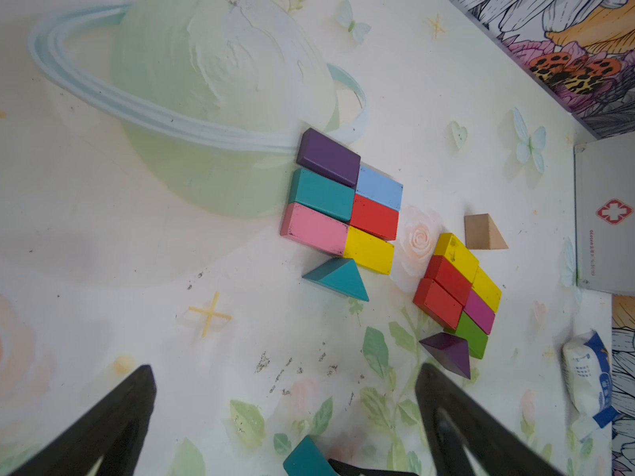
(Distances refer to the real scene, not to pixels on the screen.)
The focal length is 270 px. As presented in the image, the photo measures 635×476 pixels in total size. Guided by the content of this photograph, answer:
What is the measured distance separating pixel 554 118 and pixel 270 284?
2.025 feet

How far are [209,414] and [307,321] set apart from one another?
10.2cm

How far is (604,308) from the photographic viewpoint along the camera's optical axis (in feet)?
1.959

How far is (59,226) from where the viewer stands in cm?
15.4

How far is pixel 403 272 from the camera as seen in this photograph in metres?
0.312

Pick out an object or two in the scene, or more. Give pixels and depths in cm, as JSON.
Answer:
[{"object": "purple triangle", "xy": [448, 353], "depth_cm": 30.1}]

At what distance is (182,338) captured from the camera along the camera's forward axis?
7.44 inches

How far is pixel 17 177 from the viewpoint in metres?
0.143

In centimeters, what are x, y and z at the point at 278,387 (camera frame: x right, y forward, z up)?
(-3.4, 22.7, -11.8)

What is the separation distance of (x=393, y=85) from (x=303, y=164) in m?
0.166

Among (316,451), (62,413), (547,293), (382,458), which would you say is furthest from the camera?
(547,293)

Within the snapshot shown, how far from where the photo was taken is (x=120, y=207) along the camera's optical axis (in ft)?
0.562

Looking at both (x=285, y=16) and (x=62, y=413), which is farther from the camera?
(x=285, y=16)

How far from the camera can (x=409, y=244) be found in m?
0.321

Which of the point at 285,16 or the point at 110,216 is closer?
the point at 110,216

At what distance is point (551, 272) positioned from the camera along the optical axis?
49.5 centimetres

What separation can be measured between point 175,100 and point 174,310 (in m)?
0.149

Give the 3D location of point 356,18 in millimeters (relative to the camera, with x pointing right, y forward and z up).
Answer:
(42, 296, 229)
